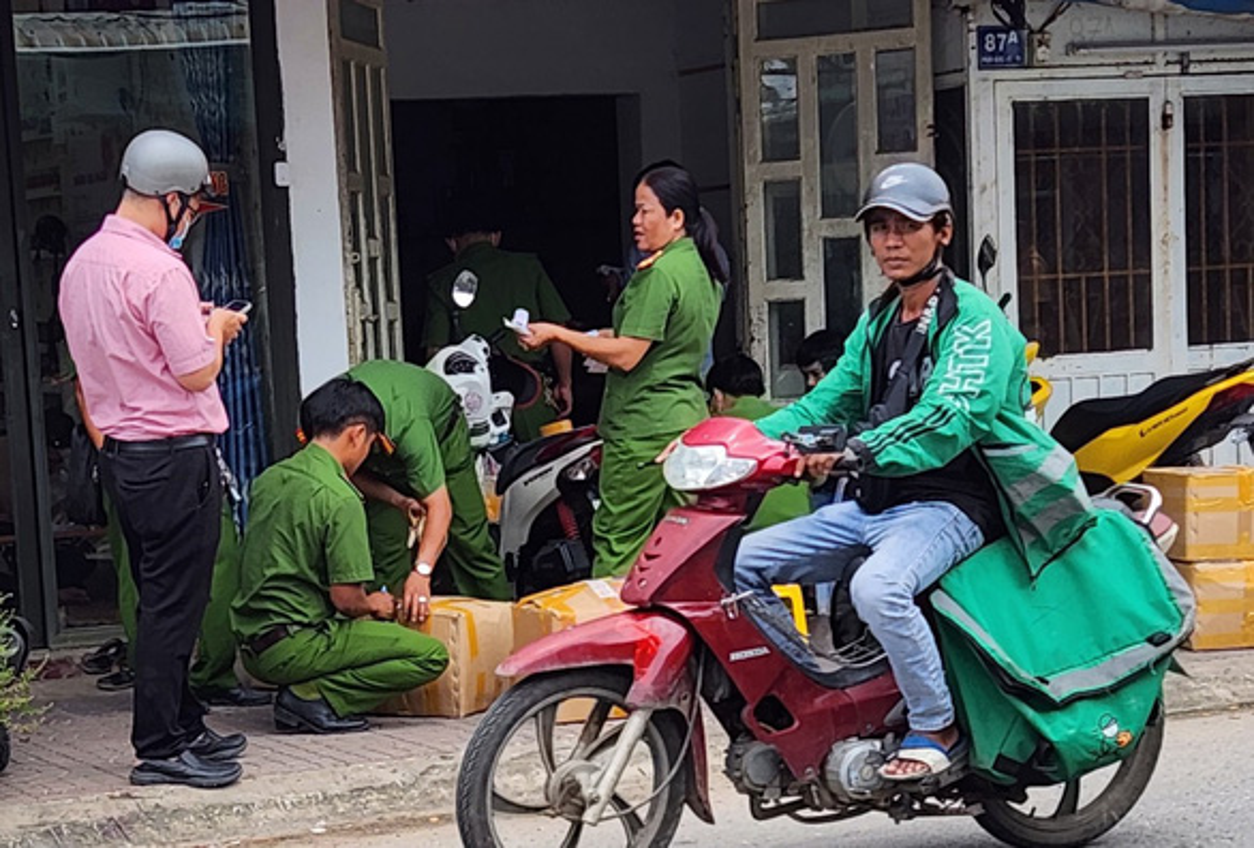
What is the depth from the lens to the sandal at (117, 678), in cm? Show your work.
Opposite edges: (96, 686), (133, 674)
True size across the line of sight ≈ 14.4 cm
Size in pixels = √((133 - 96)² + (686 - 674)²) = 39 px
Focal length ≈ 2080 px
Depth = focal length · true size / size in pixels = 2080 · 14.4 / 39 = 768.0 cm
